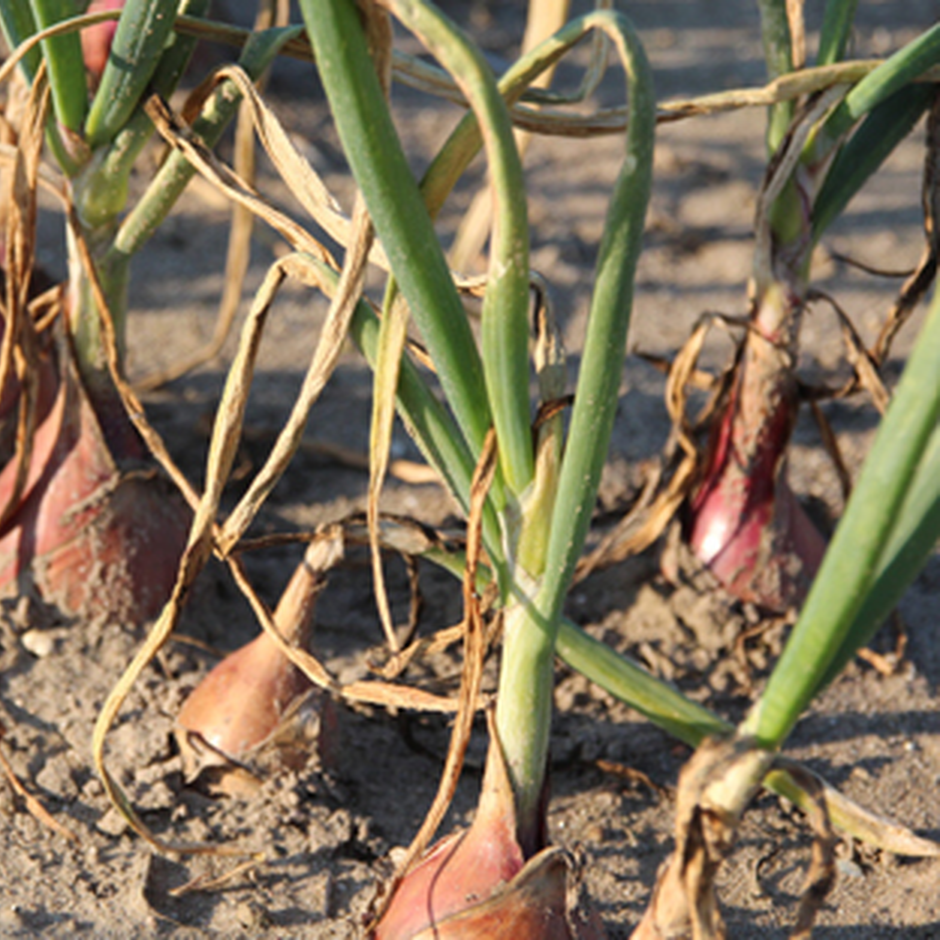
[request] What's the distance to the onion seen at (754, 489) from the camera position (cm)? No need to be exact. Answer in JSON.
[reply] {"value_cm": 60}
